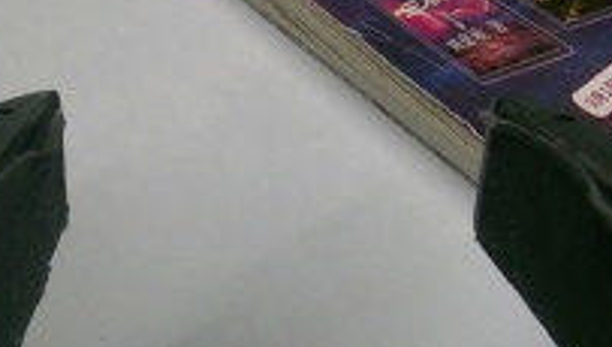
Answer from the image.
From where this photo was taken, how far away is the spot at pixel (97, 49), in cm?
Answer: 17.5 cm
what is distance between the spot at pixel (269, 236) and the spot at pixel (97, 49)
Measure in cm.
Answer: 7.3 cm
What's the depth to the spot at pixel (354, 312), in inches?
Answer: 5.7 in
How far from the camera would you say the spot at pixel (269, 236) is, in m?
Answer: 0.150 m
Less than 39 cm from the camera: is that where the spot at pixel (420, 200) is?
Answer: yes
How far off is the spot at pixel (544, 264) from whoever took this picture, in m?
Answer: 0.091 m
